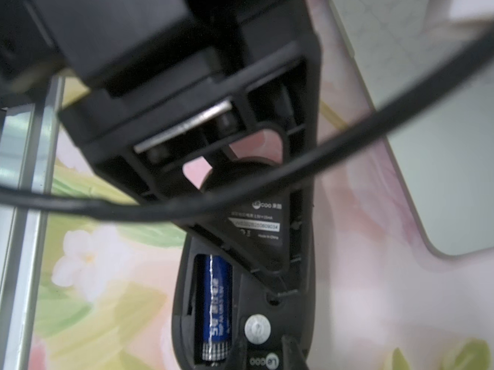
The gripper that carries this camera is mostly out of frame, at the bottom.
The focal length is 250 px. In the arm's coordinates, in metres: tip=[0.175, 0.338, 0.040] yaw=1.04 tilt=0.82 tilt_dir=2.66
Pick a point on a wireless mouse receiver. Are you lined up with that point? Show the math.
Wireless mouse receiver: pixel (263, 362)
Where the gripper would land if lowered vertically: (264, 351)
Error right in the picture ≈ 0.000 m
Error up in the picture ≈ -0.004 m
Picture right, in the arm's axes = (cos(yaw), sin(yaw)) = (cos(1.04), sin(1.04)) = (0.506, 0.862)
Picture up, in the arm's axes = (-sin(yaw), cos(yaw)) = (-0.862, 0.506)
Move = error right × picture right + error up × picture up = 0.000 × (0.506, 0.862) + (-0.004) × (-0.862, 0.506) = (0.003, -0.002) m
New position = tip + move = (0.175, 0.338) + (0.003, -0.002) = (0.178, 0.336) m
Distance to move = √(0.003² + (-0.002)²) = 0.004 m
Lined up (within 0.02 m)? 0.004 < 0.02, so yes
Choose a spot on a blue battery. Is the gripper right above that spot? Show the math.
Blue battery: pixel (215, 300)
Where the gripper would land if lowered vertically: (264, 351)
Error right in the picture ≈ -0.021 m
Error up in the picture ≈ 0.018 m
Picture right, in the arm's axes = (cos(yaw), sin(yaw)) = (cos(1.04), sin(1.04)) = (0.506, 0.862)
Picture up, in the arm's axes = (-sin(yaw), cos(yaw)) = (-0.862, 0.506)
Move = error right × picture right + error up × picture up = -0.021 × (0.506, 0.862) + 0.018 × (-0.862, 0.506) = (-0.026, -0.009) m
New position = tip + move = (0.175, 0.338) + (-0.026, -0.009) = (0.149, 0.329) m
Distance to move = √((-0.026)² + (-0.009)²) = 0.028 m
Lined up (within 0.02 m)? 0.028 ≥ 0.02, so no
